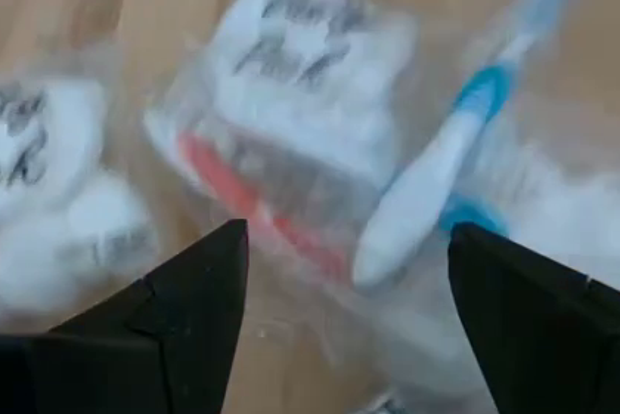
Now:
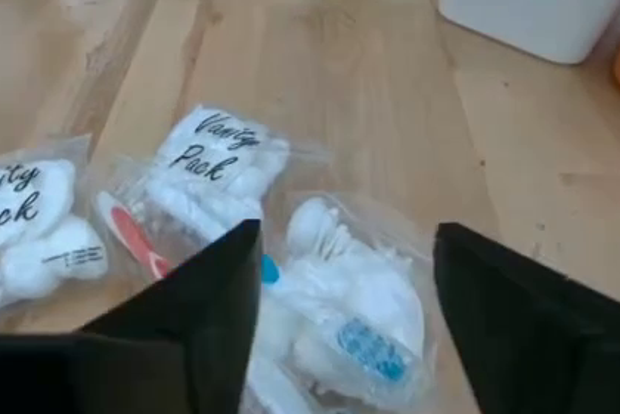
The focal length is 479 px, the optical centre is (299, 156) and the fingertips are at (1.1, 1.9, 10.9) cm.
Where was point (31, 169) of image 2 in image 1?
[35, 97]
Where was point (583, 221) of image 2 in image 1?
out of view
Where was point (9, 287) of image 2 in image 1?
[3, 296]
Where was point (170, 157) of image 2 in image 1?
[231, 61]
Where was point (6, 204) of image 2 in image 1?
out of view
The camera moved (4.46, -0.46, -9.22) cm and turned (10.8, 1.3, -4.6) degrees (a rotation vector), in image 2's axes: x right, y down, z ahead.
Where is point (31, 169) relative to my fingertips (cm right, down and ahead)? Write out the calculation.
Match in image 1: (35, 97)
Lens distortion: small
Without the rotation = (35, 97) rotated by (-10.8, -1.3, 4.6) degrees = (25, 166)
Parallax in x = 25 − 31 = -6 px, too small to triangulate
Depth by eye ≈ 24.3 cm
Right of the camera = (x − centre x) × depth ÷ focal length = (31 − 299) × 24.3 ÷ 479 = -13.6 cm
Down from the camera = (y − centre y) × depth ÷ focal length = (169 − 156) × 24.3 ÷ 479 = 0.7 cm
From the fingertips = (right, down, depth) − fingertips = (-13.6, 0.7, 24.3) − (1.1, 1.9, 10.9) = (-14.7, -1.2, 13.4) cm
Between the fingers? no
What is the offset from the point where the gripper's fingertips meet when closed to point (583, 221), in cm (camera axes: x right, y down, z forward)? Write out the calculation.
Match in image 1: out of view, so can't triangulate
Depth by eye ≈ 26.1 cm
Right of the camera ≈ 15.7 cm
Down from the camera ≈ 3.6 cm
From the fingertips = (right, down, depth) − fingertips = (15.7, 3.6, 26.1) − (1.1, 1.9, 10.9) = (14.6, 1.7, 15.2) cm
Between the fingers? no
